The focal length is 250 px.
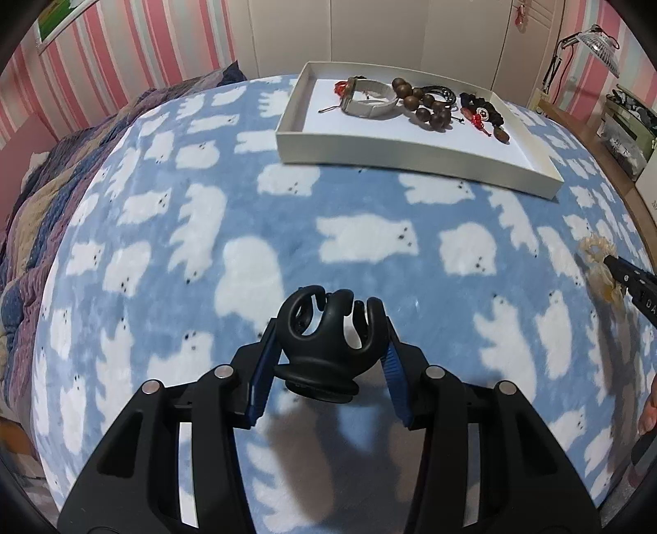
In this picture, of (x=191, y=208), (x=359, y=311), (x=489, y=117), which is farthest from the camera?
(x=489, y=117)

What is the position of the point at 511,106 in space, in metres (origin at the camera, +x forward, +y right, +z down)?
(0.352, 0.387, -0.332)

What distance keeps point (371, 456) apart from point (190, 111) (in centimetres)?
46.6

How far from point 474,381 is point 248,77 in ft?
4.096

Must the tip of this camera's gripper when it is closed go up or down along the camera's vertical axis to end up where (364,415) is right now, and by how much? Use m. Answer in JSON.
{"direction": "down", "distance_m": 0.056}

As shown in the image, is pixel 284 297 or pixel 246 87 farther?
pixel 246 87

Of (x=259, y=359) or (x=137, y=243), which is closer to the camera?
(x=259, y=359)

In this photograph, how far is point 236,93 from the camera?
32.1cm

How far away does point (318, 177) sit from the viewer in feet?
0.732

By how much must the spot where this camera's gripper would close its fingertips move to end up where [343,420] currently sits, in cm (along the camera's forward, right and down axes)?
(0.0, 0.9, 5.9)

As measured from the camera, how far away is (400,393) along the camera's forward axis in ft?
0.251

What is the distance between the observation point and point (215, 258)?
18.1cm

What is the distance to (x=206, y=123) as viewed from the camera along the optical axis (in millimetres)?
279

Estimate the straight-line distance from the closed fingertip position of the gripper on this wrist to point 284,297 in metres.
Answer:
0.049

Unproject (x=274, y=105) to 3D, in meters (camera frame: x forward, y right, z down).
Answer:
(0.294, -0.073, -0.216)

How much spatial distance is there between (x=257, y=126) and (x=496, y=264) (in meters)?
0.296

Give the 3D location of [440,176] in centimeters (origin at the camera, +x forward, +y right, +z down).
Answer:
(22.8, 11.3, -8.7)

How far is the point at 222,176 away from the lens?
8.84 inches

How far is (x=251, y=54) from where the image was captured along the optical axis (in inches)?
30.05

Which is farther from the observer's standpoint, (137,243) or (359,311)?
(137,243)

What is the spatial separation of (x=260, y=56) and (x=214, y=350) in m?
1.148

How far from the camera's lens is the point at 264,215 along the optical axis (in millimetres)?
201

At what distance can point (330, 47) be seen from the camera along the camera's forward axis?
76.0cm

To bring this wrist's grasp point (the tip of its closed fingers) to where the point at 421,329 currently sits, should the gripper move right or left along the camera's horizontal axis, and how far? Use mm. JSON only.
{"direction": "right", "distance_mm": 63}

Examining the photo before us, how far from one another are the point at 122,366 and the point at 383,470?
0.200 metres

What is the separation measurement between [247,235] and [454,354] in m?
0.176

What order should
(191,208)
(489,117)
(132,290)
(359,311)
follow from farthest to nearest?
(489,117) > (191,208) > (132,290) > (359,311)
